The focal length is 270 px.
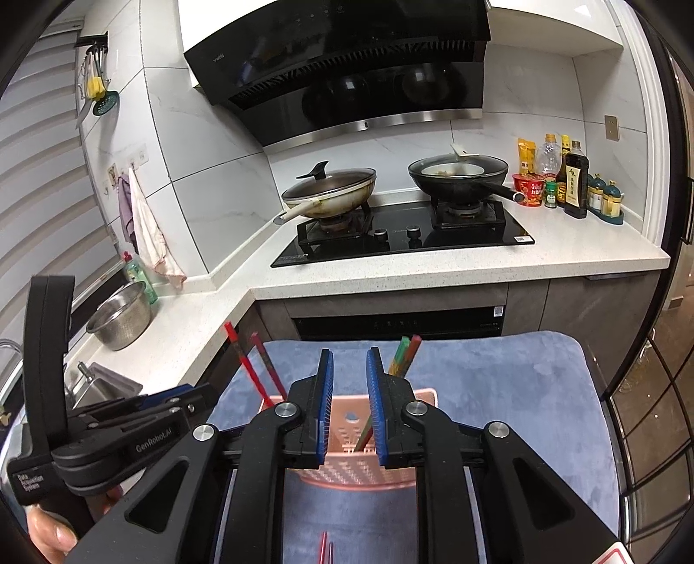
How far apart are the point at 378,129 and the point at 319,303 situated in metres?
0.724

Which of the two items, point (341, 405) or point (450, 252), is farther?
point (450, 252)

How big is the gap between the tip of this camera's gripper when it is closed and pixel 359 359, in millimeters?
368

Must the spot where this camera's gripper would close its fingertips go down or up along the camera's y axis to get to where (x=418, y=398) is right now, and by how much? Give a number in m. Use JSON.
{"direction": "down", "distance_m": 0.068}

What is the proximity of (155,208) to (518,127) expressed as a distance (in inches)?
52.02

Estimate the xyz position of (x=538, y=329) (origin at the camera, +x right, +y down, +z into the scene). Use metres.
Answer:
(0.529, 0.104, 0.612)

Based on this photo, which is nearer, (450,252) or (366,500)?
(366,500)

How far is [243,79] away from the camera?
58.9cm

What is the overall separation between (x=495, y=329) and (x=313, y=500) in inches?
23.67

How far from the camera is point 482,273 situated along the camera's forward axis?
0.548 metres

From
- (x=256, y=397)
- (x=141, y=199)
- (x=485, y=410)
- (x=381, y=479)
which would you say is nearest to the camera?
(x=381, y=479)

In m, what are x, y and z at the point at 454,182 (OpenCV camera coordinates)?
(0.281, -0.289, 0.634)

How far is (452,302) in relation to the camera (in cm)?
61.8

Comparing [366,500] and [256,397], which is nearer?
[366,500]

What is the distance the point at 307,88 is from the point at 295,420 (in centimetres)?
99.1

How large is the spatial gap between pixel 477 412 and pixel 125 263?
1.215 meters

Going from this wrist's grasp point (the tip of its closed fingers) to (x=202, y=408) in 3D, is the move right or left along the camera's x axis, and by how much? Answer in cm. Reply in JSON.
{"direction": "left", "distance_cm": 10.3}

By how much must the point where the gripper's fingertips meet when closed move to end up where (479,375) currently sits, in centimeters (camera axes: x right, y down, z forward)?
(21.1, 9.9, 25.8)

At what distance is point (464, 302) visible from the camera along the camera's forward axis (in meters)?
0.613

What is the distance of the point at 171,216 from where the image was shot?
25.03 inches

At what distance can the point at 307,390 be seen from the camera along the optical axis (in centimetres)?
9.3

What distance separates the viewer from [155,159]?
53.8cm

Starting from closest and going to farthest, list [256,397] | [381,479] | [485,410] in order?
[381,479] → [485,410] → [256,397]

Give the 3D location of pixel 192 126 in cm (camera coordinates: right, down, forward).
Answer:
(-49.0, -51.9, 61.7)

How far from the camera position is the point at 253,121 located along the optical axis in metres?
0.838

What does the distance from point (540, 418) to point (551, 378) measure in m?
0.081

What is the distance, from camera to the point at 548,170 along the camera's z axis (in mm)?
760
